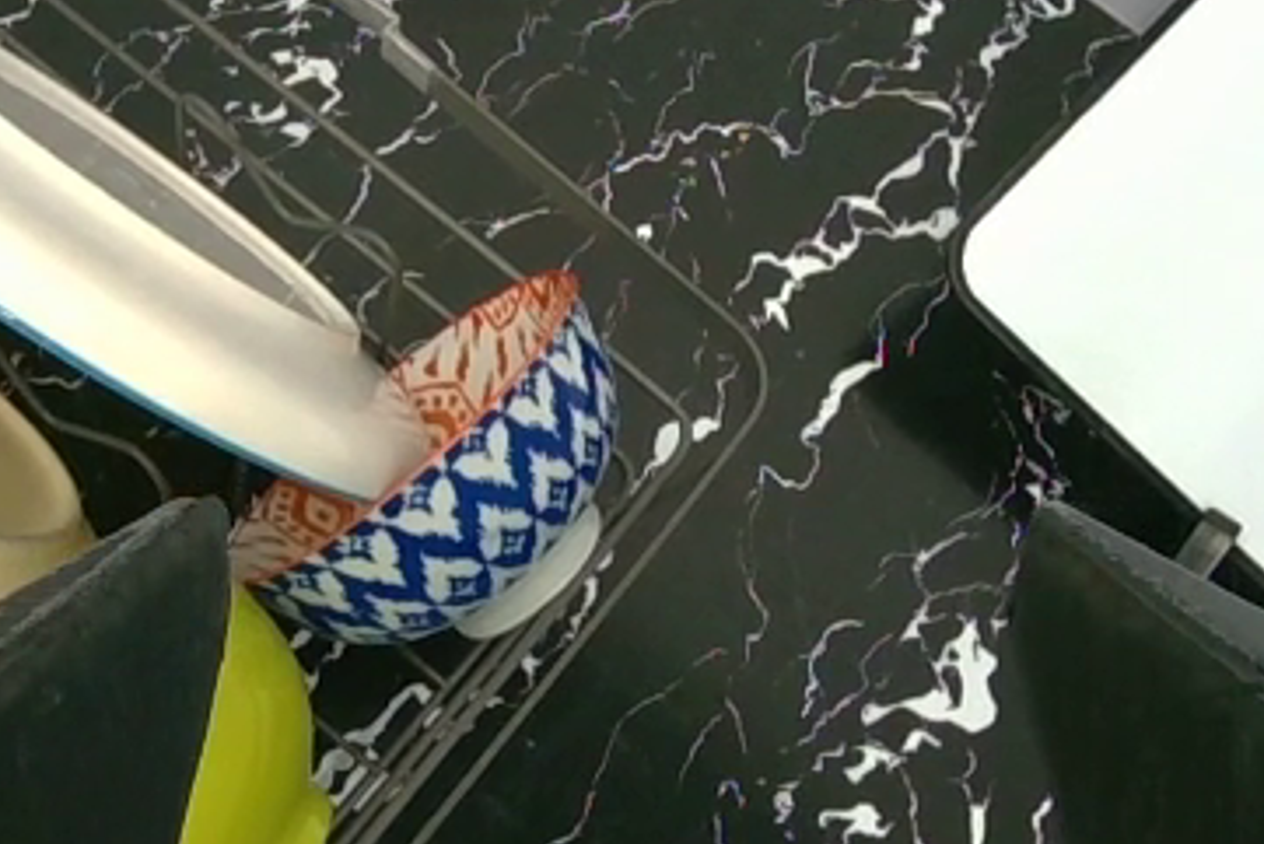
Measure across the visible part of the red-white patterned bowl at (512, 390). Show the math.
Real span ~ 9.4 cm
Edges: (318, 630), (604, 351)
Span in the image = sqrt((604 - 318)**2 + (630 - 351)**2) = 400 px
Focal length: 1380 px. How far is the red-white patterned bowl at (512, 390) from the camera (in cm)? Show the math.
Distance from the camera = focal length * real span / span in the image = 1380 * 9.4 / 400 = 32.4 cm
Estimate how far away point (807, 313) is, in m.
0.517
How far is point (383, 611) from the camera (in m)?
0.316
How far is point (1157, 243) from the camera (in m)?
0.489
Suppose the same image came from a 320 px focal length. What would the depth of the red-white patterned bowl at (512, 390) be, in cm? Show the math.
Distance from the camera = focal length * real span / span in the image = 320 * 9.4 / 400 = 7.5 cm
